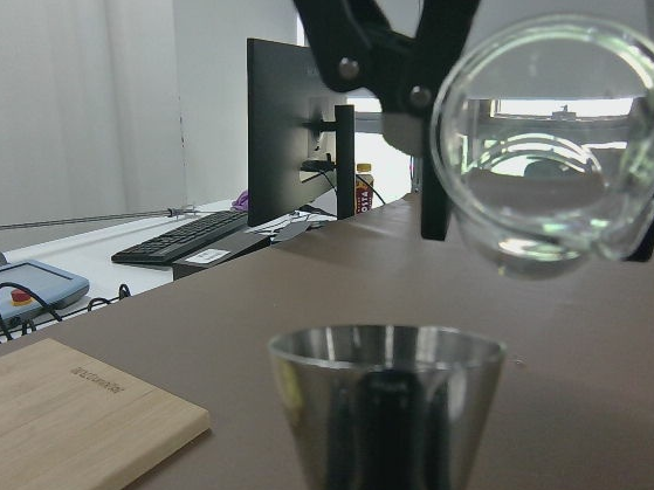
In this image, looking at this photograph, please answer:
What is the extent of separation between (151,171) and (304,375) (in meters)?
2.54

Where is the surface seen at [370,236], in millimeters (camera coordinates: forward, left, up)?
(1024, -82, 15)

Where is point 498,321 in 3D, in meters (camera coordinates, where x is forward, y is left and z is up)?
(0.661, -0.209, -0.093)

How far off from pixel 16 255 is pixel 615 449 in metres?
1.23

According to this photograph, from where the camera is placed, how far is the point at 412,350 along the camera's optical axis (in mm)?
120

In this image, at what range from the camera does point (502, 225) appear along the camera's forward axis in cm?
20.0

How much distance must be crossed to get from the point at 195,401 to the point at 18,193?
7.846 ft

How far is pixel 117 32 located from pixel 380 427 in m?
2.62

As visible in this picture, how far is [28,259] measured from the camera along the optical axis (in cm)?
120.4

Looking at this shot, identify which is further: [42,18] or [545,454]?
[42,18]

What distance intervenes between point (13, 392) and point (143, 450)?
159 mm

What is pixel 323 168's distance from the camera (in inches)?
47.17

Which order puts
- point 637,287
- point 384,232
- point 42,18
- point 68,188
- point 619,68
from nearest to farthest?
1. point 619,68
2. point 637,287
3. point 384,232
4. point 42,18
5. point 68,188

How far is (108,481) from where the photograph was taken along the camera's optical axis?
0.38m

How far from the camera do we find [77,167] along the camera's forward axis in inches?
103.80

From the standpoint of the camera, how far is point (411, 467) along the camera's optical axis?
0.309 feet

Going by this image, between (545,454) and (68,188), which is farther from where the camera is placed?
(68,188)

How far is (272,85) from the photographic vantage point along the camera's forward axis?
0.95 meters

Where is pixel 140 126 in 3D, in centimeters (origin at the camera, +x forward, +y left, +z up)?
(243.5, 83.0, 52.8)

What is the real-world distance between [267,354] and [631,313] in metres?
0.46

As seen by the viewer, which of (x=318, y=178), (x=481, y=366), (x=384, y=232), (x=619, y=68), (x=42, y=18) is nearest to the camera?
(x=481, y=366)

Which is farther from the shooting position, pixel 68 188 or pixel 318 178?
pixel 68 188

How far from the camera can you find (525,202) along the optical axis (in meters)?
0.20
